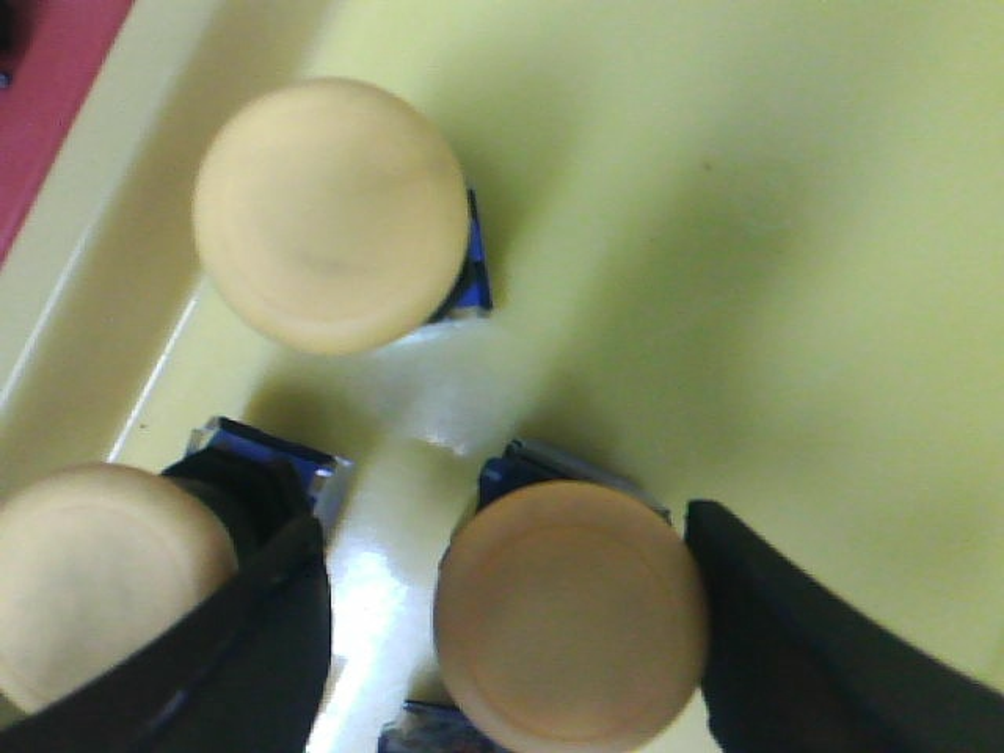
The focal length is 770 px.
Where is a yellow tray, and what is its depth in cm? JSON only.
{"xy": [741, 200], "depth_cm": 18.0}
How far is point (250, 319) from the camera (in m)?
0.11
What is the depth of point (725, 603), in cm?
9.7
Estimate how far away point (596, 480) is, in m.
0.17
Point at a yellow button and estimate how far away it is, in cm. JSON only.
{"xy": [330, 210], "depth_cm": 10.7}
